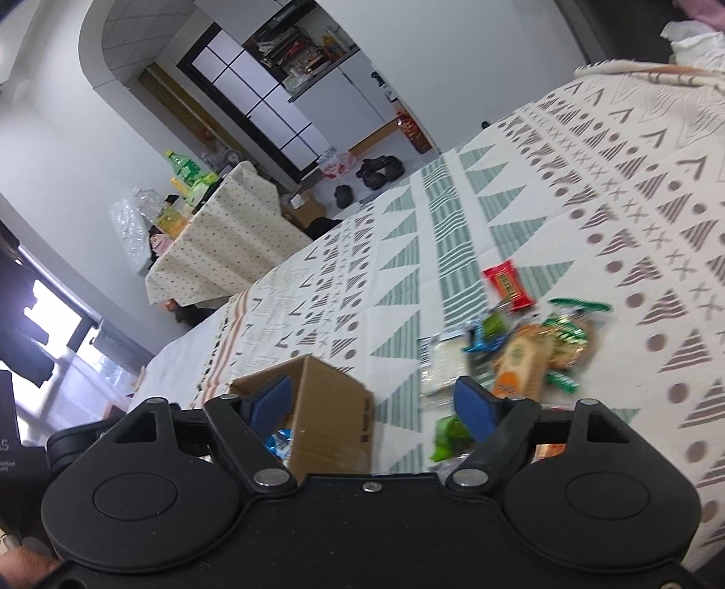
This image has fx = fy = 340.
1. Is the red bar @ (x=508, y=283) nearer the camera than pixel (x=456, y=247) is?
yep
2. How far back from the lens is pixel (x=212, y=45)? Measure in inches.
The camera is 87.8 in from pixel (x=212, y=45).
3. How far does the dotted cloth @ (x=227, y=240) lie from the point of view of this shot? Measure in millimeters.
It's about 942 mm away.
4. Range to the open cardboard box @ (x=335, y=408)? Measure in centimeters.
Close to 28.4 cm.
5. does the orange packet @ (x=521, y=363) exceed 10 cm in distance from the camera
yep
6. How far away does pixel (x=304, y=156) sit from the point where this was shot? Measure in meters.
It's roughly 3.140 m from the lens.
